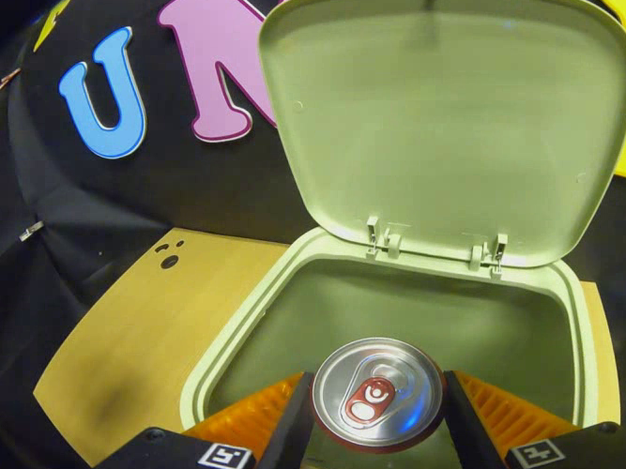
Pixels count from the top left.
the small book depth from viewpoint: not found
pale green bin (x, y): [224, 341]
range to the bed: can't see any bed
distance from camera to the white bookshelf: can't see any white bookshelf
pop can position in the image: [377, 392]
